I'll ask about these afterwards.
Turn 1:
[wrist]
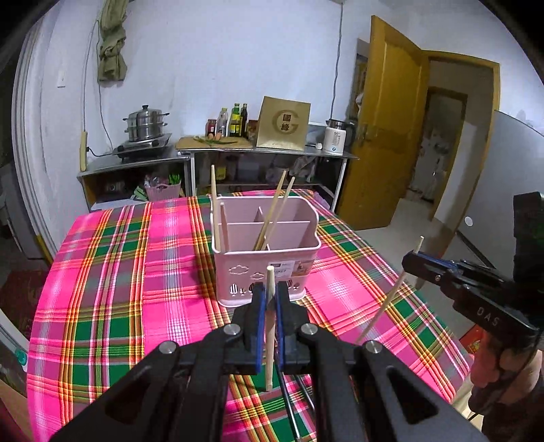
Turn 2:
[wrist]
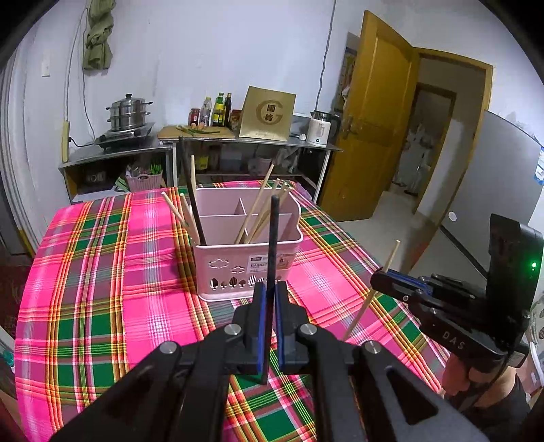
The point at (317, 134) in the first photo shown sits 1.38 m from the camera.
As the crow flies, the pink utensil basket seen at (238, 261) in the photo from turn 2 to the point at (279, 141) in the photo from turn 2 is 1.08 m.
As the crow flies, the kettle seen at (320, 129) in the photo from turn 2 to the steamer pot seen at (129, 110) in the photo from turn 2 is 1.18 m.
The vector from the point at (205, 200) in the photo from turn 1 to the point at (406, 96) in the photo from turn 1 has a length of 1.80 m.
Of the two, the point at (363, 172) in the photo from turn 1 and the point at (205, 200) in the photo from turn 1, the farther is the point at (363, 172) in the photo from turn 1.
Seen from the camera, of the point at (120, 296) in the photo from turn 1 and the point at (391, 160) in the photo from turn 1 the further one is the point at (391, 160) in the photo from turn 1.
